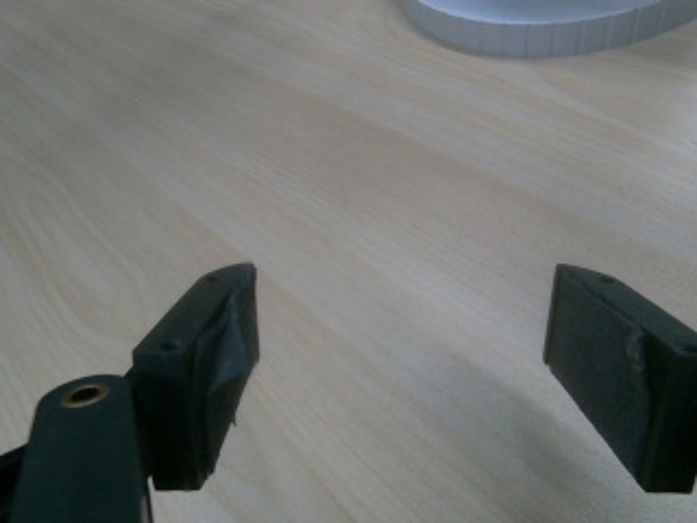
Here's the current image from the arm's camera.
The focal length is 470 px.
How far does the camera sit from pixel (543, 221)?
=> about 162 mm
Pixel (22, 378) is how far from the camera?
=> about 187 mm
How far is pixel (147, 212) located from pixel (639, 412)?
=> about 203 mm
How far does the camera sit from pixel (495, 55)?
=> about 209 mm
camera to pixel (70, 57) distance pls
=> about 311 mm
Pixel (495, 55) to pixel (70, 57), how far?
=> about 271 mm
